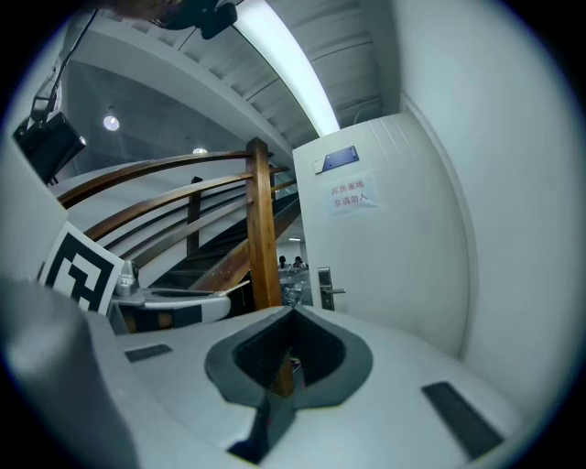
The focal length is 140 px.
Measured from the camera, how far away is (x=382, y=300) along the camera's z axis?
1.953 feet

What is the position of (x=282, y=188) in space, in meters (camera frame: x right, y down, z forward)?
(-0.130, -0.514, 1.448)

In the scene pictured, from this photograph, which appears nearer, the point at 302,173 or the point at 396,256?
the point at 396,256

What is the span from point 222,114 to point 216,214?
32.54 inches

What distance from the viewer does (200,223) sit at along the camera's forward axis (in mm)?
623

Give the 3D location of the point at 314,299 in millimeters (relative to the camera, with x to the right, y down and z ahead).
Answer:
(118, 380, 771)

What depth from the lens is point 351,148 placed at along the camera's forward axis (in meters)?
0.73

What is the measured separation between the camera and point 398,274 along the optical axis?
0.57m

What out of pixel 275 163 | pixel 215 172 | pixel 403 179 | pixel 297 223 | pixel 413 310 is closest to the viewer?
pixel 413 310

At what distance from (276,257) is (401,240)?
2.661 ft

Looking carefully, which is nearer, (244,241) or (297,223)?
(244,241)

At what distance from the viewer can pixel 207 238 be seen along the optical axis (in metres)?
1.89

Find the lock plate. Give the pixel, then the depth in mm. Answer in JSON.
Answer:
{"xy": [324, 287], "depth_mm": 745}

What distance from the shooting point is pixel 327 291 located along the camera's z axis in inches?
26.91

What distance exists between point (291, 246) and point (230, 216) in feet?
10.69

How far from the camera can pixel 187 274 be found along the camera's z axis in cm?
93.8

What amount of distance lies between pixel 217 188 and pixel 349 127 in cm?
222.0

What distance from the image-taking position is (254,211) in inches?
39.20
